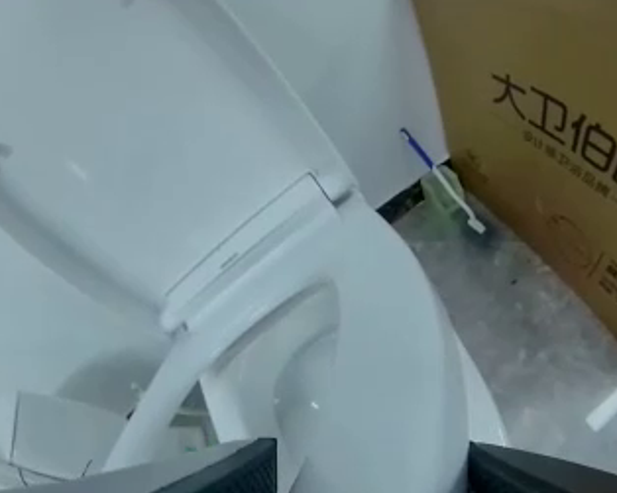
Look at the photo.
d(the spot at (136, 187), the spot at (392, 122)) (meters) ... 0.553
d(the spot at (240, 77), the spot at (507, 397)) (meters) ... 0.751
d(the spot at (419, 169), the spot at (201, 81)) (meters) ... 0.636
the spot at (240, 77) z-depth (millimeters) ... 336
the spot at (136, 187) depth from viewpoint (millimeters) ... 376
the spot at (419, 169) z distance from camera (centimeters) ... 79.9
